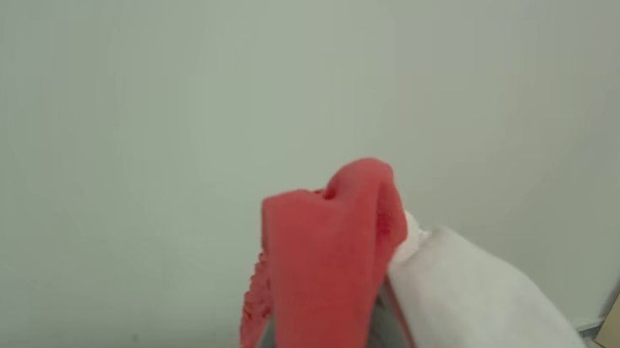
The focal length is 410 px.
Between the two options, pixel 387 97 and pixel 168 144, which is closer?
pixel 168 144

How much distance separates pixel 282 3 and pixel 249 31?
0.047m

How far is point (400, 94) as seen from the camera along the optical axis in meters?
0.569

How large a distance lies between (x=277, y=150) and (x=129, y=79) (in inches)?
6.96

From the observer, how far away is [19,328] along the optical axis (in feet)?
1.440

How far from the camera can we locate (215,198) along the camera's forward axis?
1.628 ft

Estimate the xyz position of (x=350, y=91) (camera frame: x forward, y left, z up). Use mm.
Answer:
(533, -52, 102)

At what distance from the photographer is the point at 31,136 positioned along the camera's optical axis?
399mm

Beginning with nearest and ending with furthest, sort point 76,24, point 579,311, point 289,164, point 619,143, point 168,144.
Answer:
point 76,24
point 168,144
point 289,164
point 619,143
point 579,311

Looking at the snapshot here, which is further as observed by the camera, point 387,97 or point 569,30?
point 569,30

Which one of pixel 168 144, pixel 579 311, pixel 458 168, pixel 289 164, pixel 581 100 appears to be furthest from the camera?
pixel 579 311

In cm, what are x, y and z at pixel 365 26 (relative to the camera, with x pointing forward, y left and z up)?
(51.6, -6.8, 17.5)

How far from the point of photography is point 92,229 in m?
0.445

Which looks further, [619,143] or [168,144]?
[619,143]

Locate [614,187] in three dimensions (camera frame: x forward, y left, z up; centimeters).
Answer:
(90.6, -70.2, -2.7)

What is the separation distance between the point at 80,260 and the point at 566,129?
81.5cm

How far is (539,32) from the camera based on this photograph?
64.6 cm

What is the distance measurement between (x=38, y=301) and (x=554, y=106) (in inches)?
32.48

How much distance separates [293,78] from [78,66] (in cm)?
22.0

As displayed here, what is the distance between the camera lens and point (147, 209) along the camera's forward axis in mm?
466

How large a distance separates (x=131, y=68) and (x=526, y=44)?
1.845 feet

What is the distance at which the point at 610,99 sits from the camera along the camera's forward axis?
2.575 feet

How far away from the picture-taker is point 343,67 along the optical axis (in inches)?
20.44
